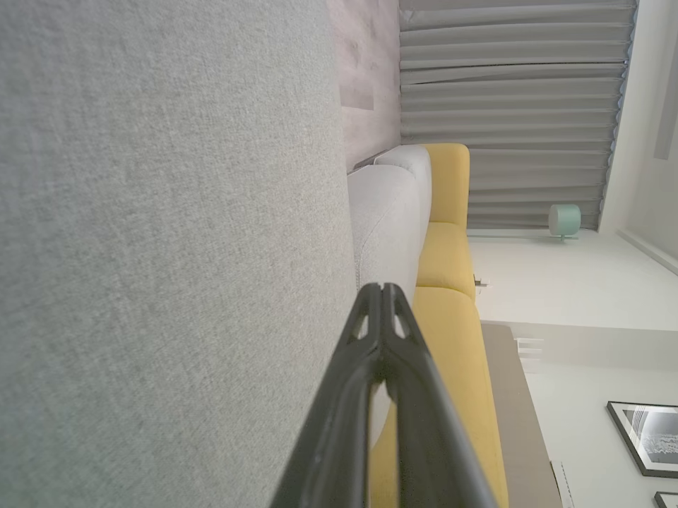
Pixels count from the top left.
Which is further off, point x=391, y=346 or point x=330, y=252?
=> Point x=330, y=252
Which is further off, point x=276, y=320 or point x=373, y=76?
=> Point x=373, y=76
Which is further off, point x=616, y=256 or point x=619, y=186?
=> Point x=619, y=186
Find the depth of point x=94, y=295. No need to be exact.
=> Roughly 117 mm
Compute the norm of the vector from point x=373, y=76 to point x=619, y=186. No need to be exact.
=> Roughly 2673 mm
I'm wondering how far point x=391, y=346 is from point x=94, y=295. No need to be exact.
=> Roughly 98 mm
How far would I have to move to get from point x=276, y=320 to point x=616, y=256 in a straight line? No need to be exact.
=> Roughly 3390 mm
